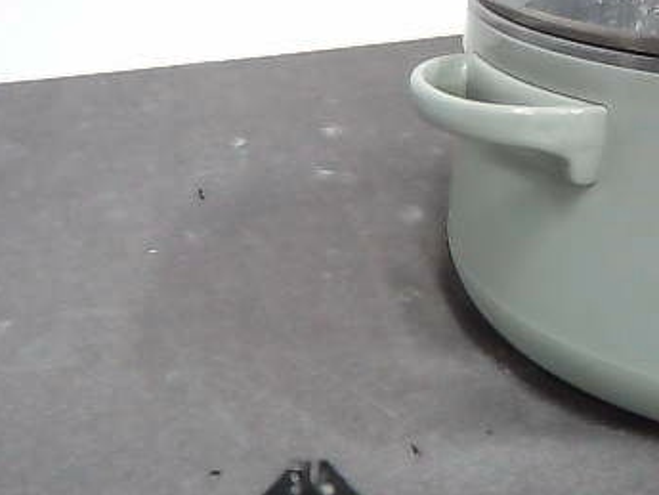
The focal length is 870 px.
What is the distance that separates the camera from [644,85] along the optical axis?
0.831 ft

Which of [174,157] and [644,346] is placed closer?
[644,346]

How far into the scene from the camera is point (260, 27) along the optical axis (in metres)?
0.782

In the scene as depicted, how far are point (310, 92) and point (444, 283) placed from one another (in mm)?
312

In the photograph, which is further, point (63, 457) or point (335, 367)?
point (335, 367)

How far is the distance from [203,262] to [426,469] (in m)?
0.191

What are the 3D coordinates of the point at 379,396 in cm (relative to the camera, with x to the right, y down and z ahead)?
(2.0, 5.9, 33.9)

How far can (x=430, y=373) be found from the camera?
350mm

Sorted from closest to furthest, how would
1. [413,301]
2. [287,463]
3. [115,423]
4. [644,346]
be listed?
[644,346] → [287,463] → [115,423] → [413,301]

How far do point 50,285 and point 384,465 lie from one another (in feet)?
0.706

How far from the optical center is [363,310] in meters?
0.397

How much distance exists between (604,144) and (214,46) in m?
0.568

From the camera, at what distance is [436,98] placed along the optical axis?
281mm

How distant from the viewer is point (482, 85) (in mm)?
308

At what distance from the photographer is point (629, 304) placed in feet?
0.918

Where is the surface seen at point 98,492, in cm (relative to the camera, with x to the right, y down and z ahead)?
(-8.1, 8.6, 29.9)

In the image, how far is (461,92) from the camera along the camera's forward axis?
32.1 cm

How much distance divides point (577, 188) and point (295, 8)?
54.9cm

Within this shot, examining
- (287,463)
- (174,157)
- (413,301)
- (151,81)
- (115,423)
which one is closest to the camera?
(287,463)

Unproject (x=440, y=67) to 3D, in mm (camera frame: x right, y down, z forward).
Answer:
(39, -62, 310)

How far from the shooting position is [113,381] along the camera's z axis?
35.8cm

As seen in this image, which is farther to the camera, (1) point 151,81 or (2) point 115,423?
(1) point 151,81

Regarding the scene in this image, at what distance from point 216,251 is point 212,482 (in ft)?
0.584
